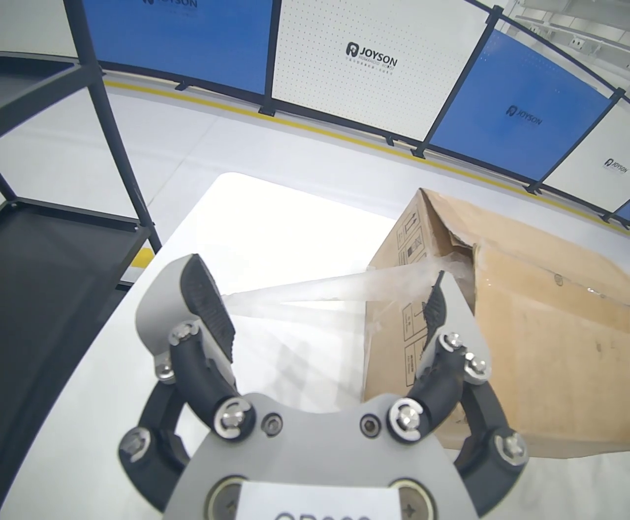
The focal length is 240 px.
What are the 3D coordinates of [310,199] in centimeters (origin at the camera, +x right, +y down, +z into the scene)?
(-1.8, -12.1, 46.9)

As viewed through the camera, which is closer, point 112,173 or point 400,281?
point 400,281

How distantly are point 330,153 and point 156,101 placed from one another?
1390mm

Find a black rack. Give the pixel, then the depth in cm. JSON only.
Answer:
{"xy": [59, 237], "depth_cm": 50.9}

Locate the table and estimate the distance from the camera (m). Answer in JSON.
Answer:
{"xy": [275, 216], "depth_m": 0.420}

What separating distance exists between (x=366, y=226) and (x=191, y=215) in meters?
0.312

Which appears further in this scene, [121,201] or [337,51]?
[337,51]

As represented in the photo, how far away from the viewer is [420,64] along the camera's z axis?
1.709 metres

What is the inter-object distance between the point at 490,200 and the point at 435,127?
805 millimetres

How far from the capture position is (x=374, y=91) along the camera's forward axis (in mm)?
1870

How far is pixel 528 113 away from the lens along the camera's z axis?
1880 mm

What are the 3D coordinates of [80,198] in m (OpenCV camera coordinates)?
(-1.122, -0.289, 1.037)

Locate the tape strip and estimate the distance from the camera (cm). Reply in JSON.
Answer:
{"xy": [305, 296], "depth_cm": 23.8}

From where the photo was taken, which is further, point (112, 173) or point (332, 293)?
point (112, 173)

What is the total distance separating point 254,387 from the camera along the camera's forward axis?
0.253 meters

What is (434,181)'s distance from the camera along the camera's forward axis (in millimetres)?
1939

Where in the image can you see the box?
(531, 315)

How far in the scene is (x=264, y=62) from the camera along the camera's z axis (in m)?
1.738

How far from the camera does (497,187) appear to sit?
2.175 m

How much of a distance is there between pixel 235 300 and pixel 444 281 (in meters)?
0.261

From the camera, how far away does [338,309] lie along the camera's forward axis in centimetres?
33.7
